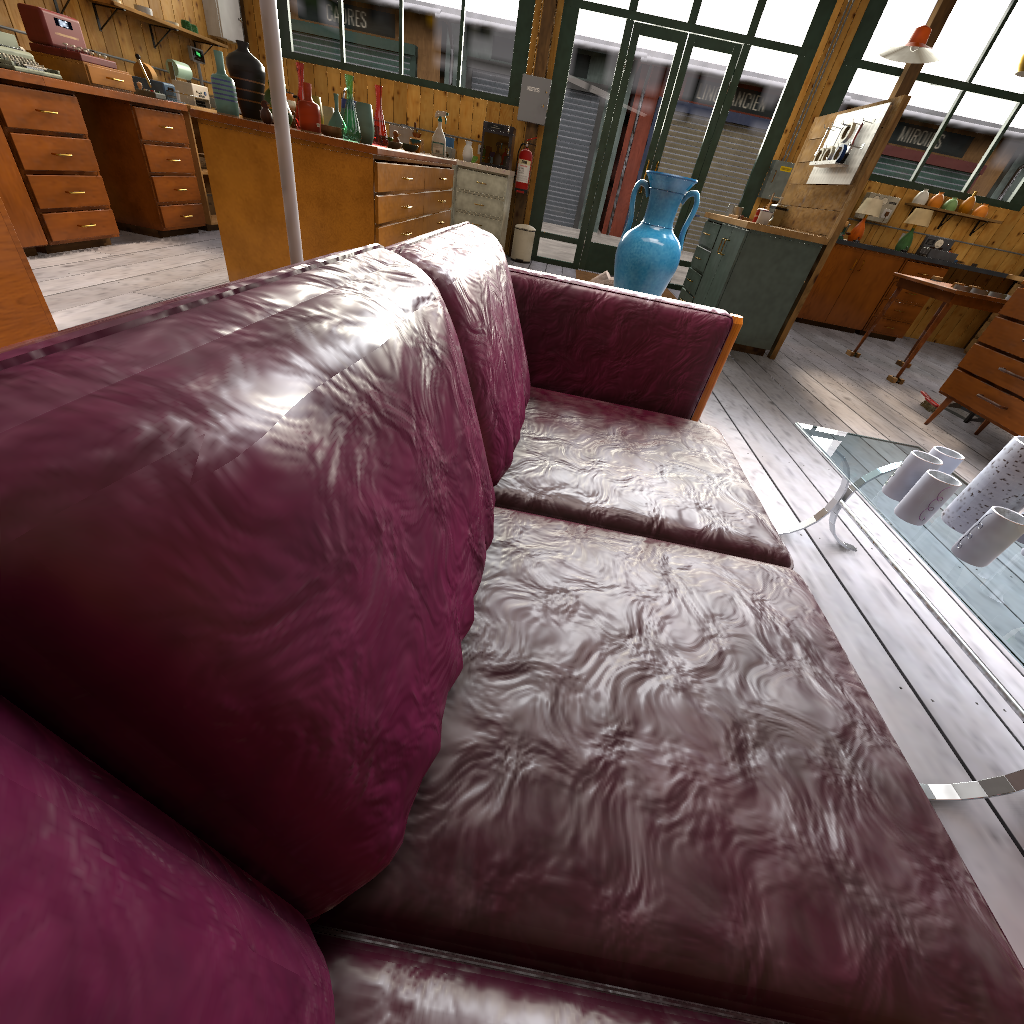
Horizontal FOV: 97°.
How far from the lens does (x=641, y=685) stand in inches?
20.20

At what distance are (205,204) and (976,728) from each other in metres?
5.666

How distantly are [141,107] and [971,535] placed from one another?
5541 millimetres

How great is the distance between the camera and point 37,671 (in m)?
0.167

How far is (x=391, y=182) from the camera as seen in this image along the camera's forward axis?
7.756ft

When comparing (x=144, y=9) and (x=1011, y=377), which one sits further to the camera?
(x=144, y=9)

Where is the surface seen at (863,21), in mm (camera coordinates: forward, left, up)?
(4265, -3345, 4667)

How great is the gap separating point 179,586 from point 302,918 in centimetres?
26.7

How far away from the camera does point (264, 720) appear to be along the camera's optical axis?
0.743 feet

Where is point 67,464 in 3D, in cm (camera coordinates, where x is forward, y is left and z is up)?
(16.2, 16.1, 1.7)

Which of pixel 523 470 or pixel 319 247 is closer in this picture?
pixel 523 470

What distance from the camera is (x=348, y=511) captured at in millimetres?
275

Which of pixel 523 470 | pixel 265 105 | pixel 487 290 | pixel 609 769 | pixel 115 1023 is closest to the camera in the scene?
pixel 115 1023

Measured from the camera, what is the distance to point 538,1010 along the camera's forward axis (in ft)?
1.023

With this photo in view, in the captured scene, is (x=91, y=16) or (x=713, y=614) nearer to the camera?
(x=713, y=614)

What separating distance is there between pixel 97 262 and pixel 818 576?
4.238m

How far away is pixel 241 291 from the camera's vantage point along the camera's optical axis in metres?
0.307

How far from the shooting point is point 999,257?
5235mm

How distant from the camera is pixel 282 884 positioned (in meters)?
0.286

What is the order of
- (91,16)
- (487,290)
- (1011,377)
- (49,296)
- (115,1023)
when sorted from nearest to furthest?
(115,1023)
(487,290)
(49,296)
(1011,377)
(91,16)

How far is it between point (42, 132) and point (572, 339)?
3640 millimetres

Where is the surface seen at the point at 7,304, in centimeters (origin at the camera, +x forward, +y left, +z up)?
(117.9, 132.7, 54.6)

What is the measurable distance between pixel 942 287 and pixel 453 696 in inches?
190.61
